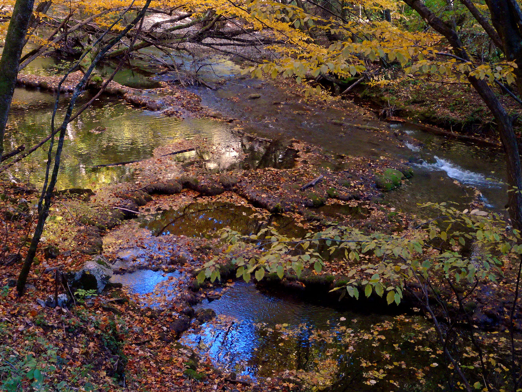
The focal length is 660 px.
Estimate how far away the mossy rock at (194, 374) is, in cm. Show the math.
Edge pixels: (183, 371), (206, 378)
Real span ≈ 29.8 cm
Span in the image = √((206 − 183)² + (378 − 371)²) = 24 px
Distance = focal length × real span ÷ span in the image = 660 × 29.8 ÷ 24 = 819.5 cm
